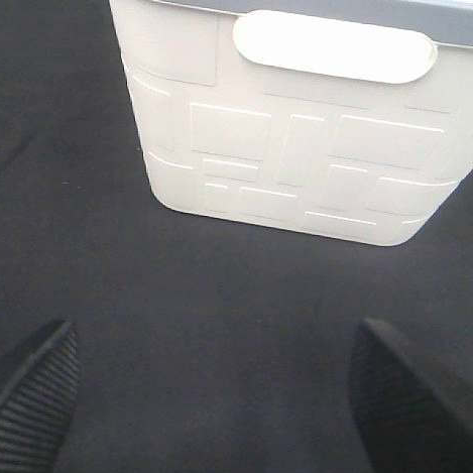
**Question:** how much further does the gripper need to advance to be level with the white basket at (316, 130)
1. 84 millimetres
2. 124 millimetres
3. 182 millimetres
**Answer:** 3

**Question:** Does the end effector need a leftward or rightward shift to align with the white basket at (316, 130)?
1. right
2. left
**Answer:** 1

